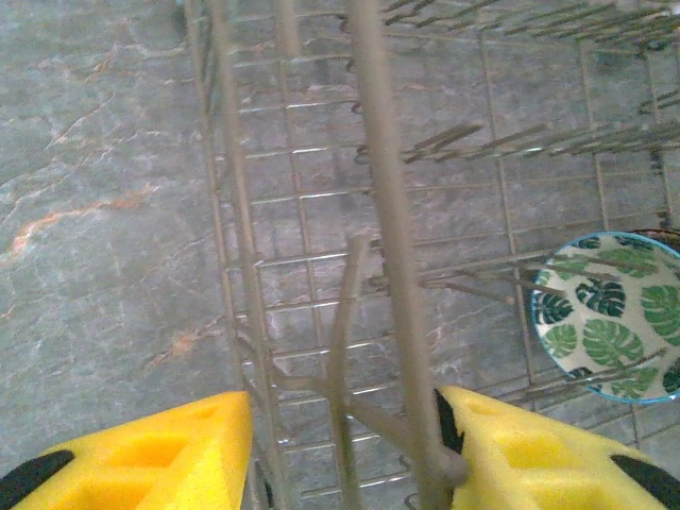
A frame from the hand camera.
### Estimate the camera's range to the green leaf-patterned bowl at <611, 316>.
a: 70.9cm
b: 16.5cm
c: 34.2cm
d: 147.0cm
c

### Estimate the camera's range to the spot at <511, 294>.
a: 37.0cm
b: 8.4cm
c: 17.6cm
a

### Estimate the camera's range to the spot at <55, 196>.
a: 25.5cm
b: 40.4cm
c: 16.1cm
a

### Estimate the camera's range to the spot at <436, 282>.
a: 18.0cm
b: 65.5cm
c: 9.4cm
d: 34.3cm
d

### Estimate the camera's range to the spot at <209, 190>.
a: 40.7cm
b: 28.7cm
b

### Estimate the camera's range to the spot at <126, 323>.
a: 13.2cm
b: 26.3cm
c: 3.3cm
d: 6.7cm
b

